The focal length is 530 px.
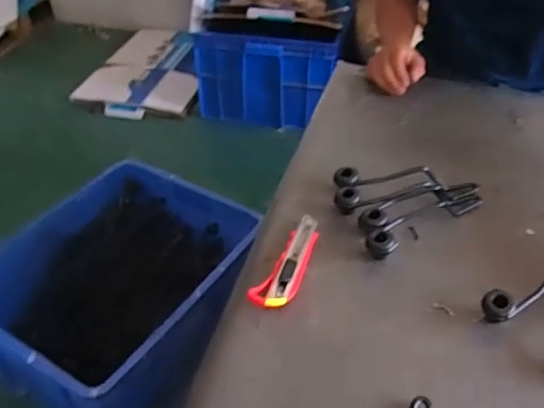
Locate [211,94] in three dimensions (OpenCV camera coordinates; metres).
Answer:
(-0.239, -0.432, 2.122)

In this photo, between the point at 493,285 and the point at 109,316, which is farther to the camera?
the point at 109,316

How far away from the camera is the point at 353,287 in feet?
1.983

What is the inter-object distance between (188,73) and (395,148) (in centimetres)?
177.3

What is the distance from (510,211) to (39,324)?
40.74 inches

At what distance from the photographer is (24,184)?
206.5cm

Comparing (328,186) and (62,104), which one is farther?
(62,104)

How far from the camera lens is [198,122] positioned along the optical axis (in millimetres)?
2211

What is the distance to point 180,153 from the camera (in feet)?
7.168

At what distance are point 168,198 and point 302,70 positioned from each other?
2.632 feet

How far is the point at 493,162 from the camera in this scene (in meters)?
0.797

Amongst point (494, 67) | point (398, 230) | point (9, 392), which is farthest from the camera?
point (9, 392)

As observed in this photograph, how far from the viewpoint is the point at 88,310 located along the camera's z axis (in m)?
1.321

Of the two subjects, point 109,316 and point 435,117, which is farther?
point 109,316

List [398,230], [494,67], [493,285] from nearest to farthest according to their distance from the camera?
[493,285] → [398,230] → [494,67]

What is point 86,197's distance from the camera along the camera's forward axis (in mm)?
1422

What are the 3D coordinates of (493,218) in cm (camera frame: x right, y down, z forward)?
(29.7, 1.9, 70.5)

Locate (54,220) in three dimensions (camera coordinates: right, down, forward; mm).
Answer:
(-534, 40, 1331)

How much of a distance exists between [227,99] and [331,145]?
4.487 feet

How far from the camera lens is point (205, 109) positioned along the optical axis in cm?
217.1

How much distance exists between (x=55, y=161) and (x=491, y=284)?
188.7 cm

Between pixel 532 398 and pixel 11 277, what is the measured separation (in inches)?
43.54

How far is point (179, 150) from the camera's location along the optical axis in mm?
2185
